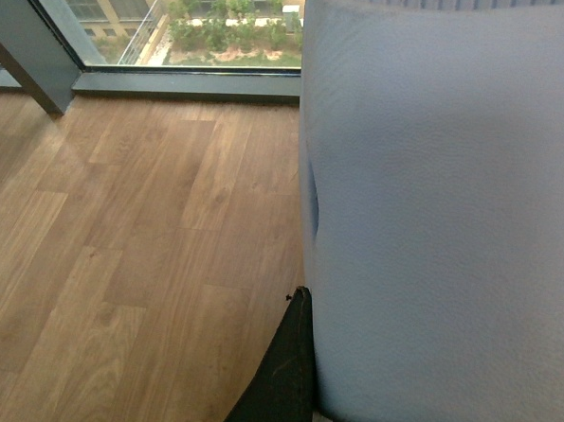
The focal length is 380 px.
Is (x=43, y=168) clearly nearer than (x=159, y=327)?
No

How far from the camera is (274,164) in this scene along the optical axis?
888 millimetres

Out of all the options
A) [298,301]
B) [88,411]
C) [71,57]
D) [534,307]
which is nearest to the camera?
[534,307]

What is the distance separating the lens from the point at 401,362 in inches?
2.56

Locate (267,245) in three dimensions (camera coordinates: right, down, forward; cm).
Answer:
(-2.9, 7.1, 78.1)

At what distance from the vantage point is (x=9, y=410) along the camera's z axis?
67.0 centimetres

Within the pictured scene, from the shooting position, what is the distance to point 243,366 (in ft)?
2.16

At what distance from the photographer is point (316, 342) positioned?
7.3 centimetres

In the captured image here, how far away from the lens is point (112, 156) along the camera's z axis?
97.2cm

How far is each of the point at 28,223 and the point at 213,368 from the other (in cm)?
59.0

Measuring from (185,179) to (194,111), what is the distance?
222 mm

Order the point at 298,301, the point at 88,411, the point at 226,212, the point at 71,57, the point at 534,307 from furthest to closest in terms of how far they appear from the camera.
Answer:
the point at 71,57, the point at 226,212, the point at 88,411, the point at 298,301, the point at 534,307

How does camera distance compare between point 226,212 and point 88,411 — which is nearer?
point 88,411

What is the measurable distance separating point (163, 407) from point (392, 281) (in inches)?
27.30

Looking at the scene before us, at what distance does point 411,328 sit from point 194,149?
92.9cm

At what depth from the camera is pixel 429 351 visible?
0.06 m

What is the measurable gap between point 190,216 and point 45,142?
0.52 m

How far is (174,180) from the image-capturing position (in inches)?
35.61

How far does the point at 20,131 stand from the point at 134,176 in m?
0.43

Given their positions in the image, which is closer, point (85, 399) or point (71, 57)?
point (85, 399)

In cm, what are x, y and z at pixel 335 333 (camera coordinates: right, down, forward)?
(1.0, 2.4, 7.3)

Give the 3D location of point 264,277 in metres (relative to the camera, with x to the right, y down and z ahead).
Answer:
(-0.034, 0.132, 0.744)

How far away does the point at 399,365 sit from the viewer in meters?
0.07
